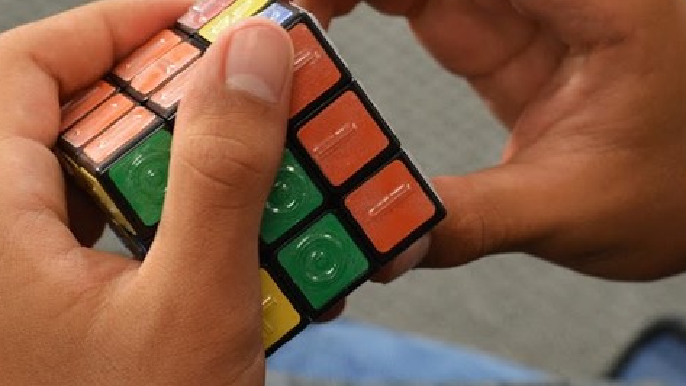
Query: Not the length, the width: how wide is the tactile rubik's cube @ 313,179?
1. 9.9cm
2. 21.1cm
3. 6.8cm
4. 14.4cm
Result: 3
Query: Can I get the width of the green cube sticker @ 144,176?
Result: 1.3cm.
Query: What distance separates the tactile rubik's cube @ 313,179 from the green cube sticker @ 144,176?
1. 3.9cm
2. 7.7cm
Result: 1
